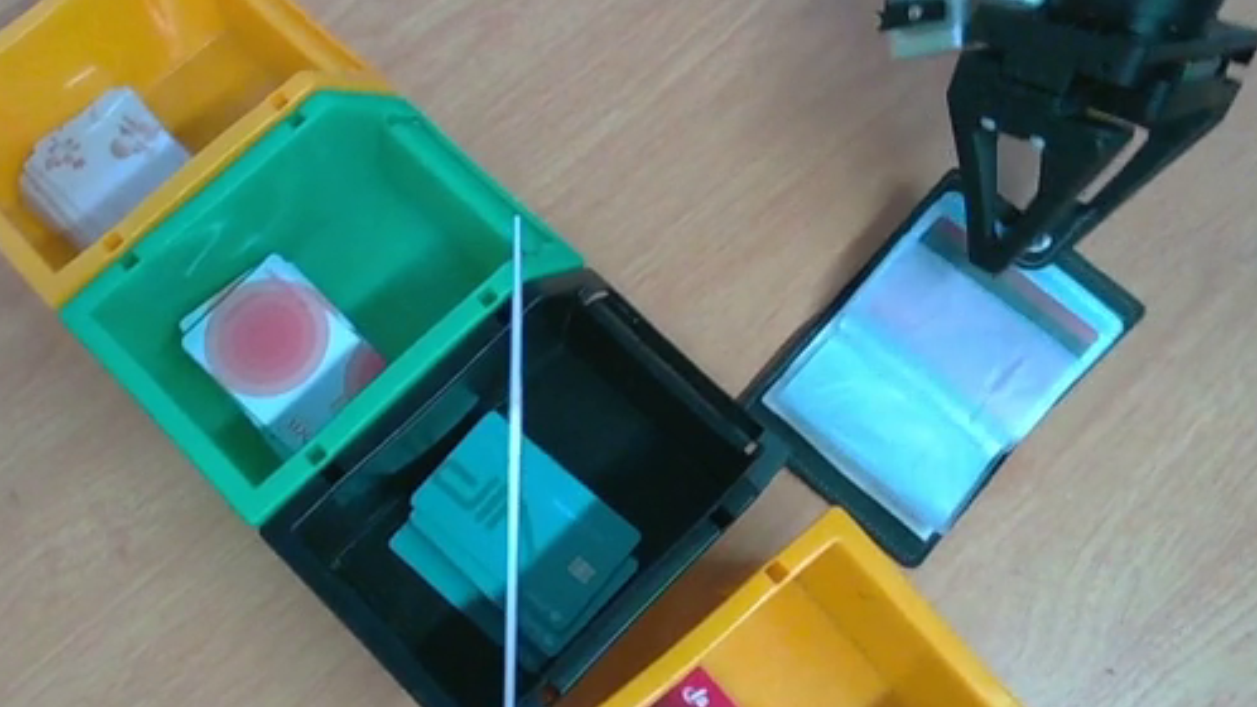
**Question:** Suppose a camera move to centre the red disc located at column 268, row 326 is too large. Which side of centre will the red disc end up on, right or left?
**Answer:** right

**Question:** In a list sorted by decreasing x-coordinate, would an object exactly at the image centre come before or after the red disc?
**Answer:** before

